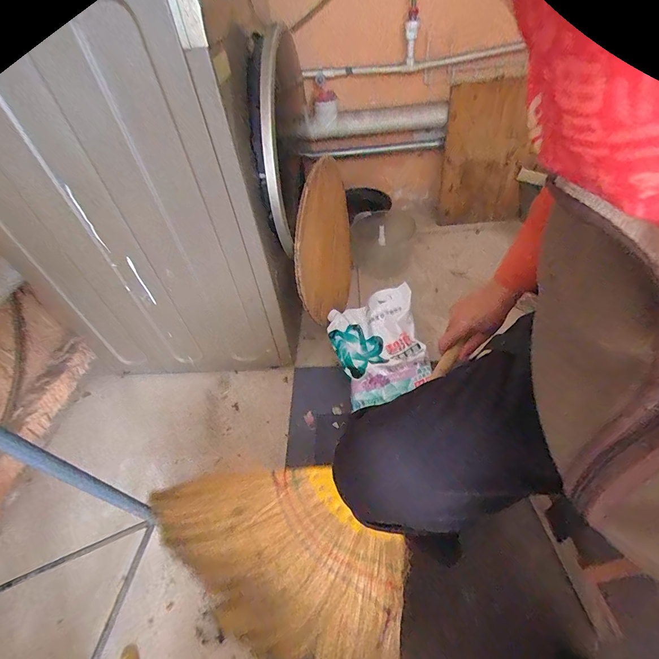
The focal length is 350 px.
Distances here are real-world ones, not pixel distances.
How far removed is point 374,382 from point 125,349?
0.677 m

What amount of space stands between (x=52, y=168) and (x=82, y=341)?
2.339ft

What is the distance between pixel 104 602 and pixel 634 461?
0.872 m

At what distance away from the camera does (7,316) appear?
3.022ft

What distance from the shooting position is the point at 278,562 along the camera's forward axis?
0.497 meters

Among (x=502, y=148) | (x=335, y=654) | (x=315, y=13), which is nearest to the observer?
(x=335, y=654)

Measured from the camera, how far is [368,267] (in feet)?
4.047

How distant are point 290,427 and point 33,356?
2.409ft

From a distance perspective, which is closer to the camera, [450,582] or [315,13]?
[450,582]

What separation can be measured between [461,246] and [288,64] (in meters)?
0.805

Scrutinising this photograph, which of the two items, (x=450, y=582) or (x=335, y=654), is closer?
(x=335, y=654)

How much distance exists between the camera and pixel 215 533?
525 mm

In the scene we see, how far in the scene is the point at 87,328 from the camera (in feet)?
3.410

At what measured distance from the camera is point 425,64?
1105 millimetres

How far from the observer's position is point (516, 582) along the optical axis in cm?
59.1

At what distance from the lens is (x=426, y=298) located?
1.141 meters

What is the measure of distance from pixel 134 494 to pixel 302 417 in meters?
0.393

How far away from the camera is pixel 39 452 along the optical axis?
0.407m

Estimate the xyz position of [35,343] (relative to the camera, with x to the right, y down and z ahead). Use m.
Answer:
(-0.812, 0.038, 0.959)

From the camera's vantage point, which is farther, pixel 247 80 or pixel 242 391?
pixel 242 391

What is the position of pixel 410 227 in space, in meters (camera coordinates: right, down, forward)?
(0.323, -0.406, 1.383)

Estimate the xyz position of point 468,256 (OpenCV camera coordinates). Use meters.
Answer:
(0.493, -0.259, 1.229)

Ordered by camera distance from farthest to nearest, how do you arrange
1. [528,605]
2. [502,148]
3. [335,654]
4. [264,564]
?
[502,148] → [528,605] → [264,564] → [335,654]
